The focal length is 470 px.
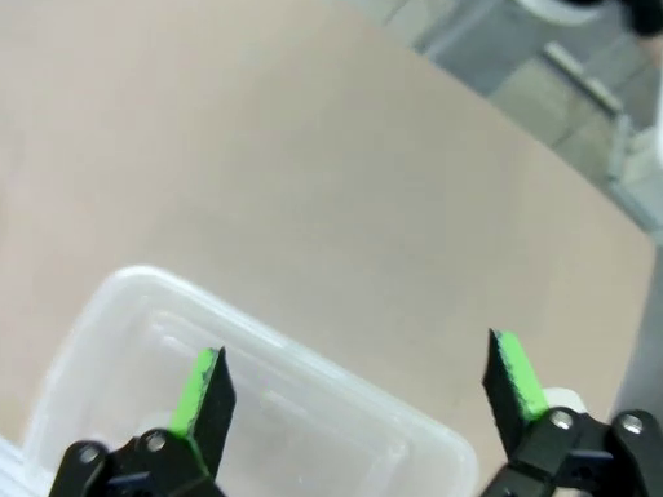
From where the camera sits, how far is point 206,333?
1.346ft

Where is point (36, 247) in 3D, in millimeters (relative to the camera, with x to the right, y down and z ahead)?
(-279, -1, 384)

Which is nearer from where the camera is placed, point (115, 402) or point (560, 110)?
point (115, 402)

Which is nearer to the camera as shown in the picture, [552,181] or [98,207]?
[98,207]

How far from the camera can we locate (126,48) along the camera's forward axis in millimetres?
435

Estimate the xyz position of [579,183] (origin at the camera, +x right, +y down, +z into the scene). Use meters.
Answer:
(0.318, -0.083, 0.542)

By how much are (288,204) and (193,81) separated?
0.163m

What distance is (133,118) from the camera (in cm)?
42.6

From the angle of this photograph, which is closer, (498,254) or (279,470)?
(279,470)

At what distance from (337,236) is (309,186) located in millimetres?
57

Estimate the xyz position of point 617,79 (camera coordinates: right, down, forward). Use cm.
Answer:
(118.9, -70.7, 161.8)

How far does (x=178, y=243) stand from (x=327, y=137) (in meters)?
0.182

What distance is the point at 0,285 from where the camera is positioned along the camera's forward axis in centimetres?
36.9

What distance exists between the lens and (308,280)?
440 mm

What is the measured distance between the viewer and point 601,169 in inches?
64.64

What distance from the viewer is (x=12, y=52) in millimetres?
403

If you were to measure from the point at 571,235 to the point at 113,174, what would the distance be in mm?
518

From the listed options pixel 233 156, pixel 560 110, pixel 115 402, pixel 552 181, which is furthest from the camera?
pixel 560 110

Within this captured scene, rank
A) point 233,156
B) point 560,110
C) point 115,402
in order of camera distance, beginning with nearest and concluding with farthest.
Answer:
point 115,402 < point 233,156 < point 560,110

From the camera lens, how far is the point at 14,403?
13.94 inches

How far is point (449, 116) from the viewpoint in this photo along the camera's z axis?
20.10 inches

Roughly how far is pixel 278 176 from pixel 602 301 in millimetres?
419

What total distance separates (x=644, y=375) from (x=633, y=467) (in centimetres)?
179.6
